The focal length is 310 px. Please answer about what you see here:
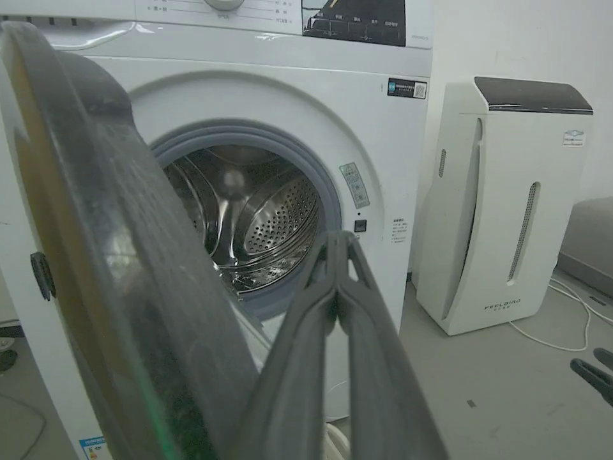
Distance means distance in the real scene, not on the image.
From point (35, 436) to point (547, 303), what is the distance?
1.561 metres

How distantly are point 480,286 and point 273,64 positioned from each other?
0.815 m

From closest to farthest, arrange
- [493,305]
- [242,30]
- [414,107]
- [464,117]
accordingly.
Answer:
[242,30] < [414,107] < [464,117] < [493,305]

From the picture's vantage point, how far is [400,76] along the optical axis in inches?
17.18

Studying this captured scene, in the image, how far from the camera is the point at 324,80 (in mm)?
424

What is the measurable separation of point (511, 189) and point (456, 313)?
0.399 m

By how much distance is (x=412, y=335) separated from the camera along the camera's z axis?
0.979m

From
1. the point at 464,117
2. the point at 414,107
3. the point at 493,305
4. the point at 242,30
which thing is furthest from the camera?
the point at 493,305

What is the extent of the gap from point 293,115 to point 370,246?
0.835 ft

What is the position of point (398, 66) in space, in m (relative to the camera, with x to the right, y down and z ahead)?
(0.131, -0.237, 0.429)

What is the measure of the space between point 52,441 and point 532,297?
4.361 feet

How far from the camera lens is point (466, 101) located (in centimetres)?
72.3

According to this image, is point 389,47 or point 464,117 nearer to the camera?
point 389,47

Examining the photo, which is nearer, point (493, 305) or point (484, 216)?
point (484, 216)

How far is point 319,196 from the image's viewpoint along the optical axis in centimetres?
50.5

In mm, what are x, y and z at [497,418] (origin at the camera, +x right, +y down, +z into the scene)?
(459, 460, 699)

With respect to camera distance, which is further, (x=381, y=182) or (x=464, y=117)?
(x=464, y=117)

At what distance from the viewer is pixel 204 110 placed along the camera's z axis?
1.385 ft

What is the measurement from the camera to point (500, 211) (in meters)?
0.761

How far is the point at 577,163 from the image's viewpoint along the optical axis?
29.57 inches

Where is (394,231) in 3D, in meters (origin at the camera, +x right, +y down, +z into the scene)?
(0.153, 0.004, 0.534)

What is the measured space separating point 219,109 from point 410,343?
84.9cm

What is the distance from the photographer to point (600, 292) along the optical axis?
1.115 metres
